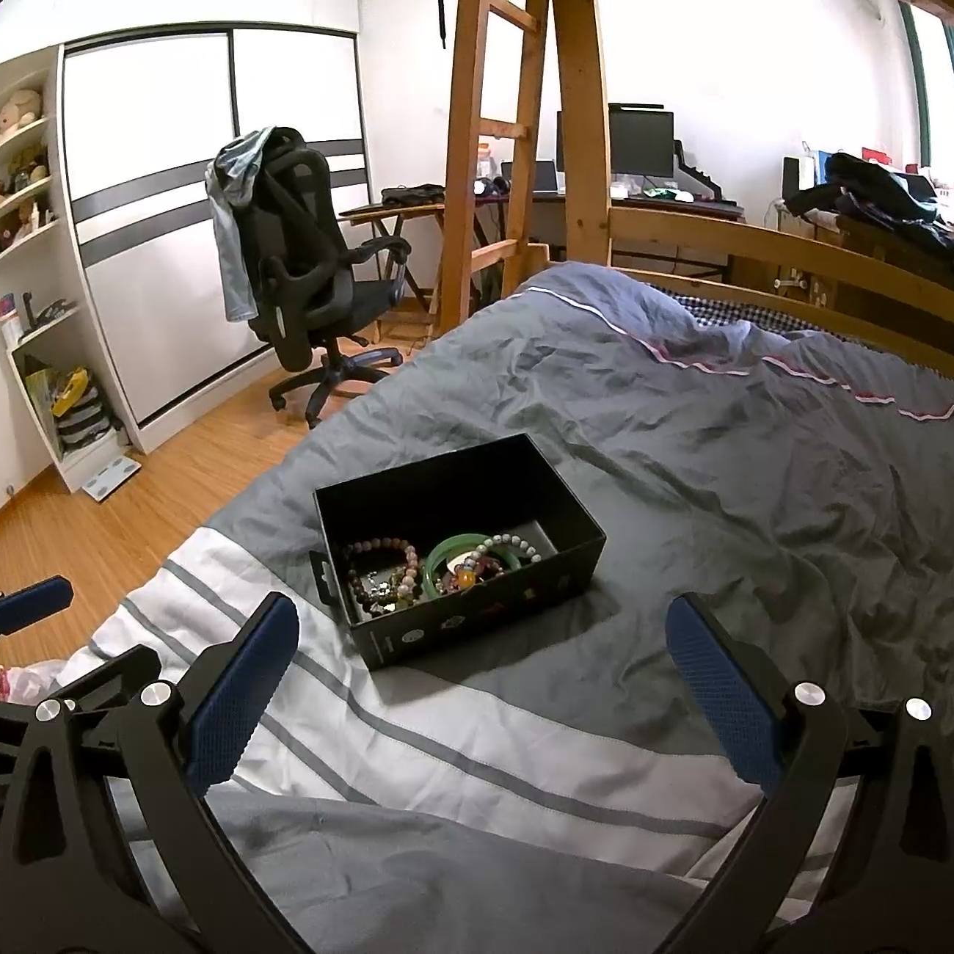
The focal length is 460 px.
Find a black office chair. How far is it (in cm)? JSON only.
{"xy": [309, 249], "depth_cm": 125.7}
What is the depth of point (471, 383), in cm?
46.8
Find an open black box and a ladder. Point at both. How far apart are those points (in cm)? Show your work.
Open black box: at (484, 624), depth ~ 29.3 cm
Ladder: at (522, 147), depth ~ 78.0 cm
Offset across the image ~ 79.7 cm
Depth offset = 78.0 - 29.3 = 48.7 cm
Total distance = sqrt(offset across the image**2 + depth offset**2) = sqrt(79.7**2 + 48.7**2) = 93.4 cm
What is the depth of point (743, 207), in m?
1.51
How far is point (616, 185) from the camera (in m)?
1.57
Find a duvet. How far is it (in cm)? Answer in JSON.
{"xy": [778, 478], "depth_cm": 36.8}
